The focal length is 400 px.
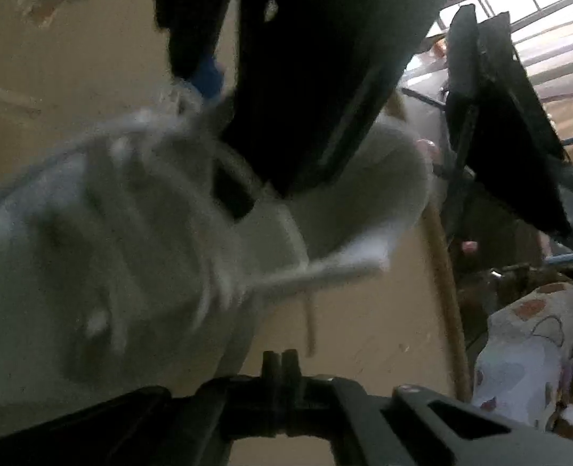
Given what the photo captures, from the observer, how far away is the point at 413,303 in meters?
0.267

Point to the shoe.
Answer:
[46, 271]

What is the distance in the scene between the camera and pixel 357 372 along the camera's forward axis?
216 millimetres

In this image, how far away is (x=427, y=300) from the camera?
28.2 centimetres

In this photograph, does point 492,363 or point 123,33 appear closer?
point 123,33

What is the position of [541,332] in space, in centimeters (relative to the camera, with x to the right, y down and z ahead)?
(66.5, 24.5, 85.0)

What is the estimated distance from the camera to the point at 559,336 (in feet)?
2.766

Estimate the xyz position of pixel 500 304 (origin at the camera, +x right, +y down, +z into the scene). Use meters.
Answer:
(0.676, 0.212, 1.103)

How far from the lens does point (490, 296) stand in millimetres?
1129

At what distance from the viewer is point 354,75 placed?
0.064 m

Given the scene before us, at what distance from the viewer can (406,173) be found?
0.155 metres

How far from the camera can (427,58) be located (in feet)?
5.339

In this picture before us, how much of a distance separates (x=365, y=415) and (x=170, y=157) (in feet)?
0.253

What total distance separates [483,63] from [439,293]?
0.575m

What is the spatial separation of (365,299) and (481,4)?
1.995 metres

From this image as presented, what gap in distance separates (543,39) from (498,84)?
5.830 ft

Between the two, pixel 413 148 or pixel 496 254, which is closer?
pixel 413 148

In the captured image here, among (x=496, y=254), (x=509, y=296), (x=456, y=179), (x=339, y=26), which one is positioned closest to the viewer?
(x=339, y=26)
